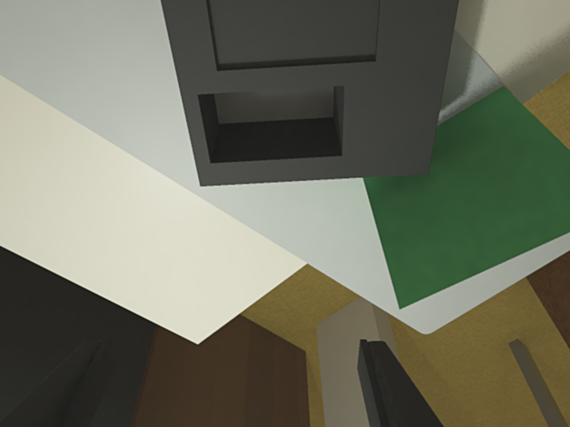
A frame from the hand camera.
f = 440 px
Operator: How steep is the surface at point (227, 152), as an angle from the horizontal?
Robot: ~90 degrees.
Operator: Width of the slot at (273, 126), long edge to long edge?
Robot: ~5.3 centimetres.
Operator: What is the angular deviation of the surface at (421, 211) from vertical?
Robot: ~0 degrees.
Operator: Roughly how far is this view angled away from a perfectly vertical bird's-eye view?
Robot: ~38 degrees.
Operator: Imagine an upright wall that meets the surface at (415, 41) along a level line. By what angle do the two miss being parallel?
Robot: ~90 degrees.
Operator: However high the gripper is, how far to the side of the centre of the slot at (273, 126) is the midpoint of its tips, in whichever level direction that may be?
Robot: ~5.0 centimetres.
